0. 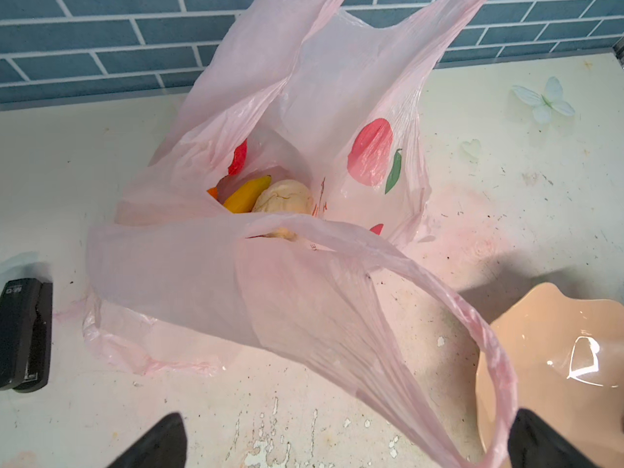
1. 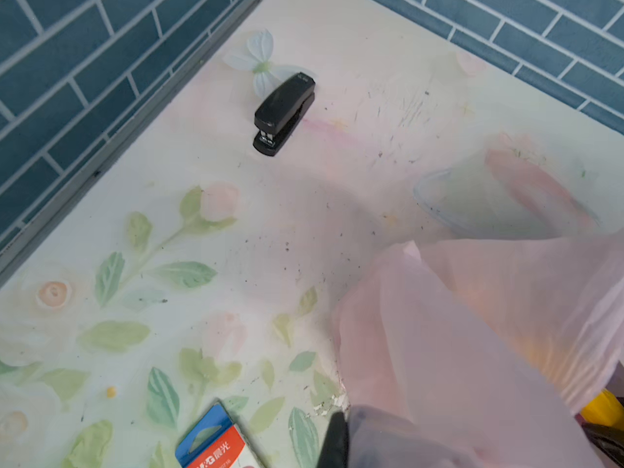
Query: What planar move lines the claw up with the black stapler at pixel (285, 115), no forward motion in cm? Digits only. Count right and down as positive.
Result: [-6.2, -3.5]
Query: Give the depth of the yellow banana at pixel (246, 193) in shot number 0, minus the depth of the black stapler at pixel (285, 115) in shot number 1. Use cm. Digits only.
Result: 6.9
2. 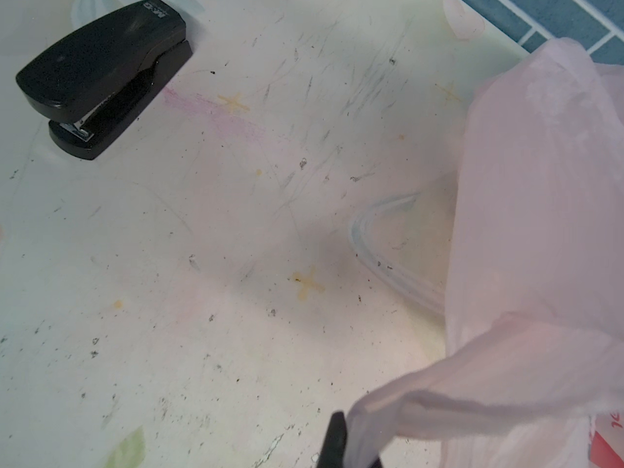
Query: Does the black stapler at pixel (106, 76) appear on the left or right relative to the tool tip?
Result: left
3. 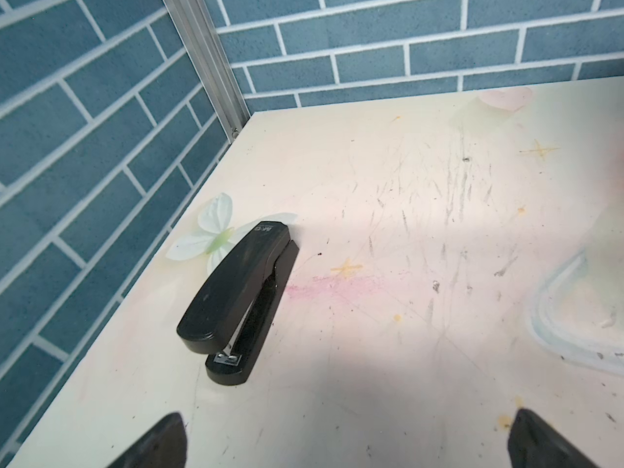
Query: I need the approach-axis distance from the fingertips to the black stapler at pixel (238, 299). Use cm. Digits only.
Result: 9.7
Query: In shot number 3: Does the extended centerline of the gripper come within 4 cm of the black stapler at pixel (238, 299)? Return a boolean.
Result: False
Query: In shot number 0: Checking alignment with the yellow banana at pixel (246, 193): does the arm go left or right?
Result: left
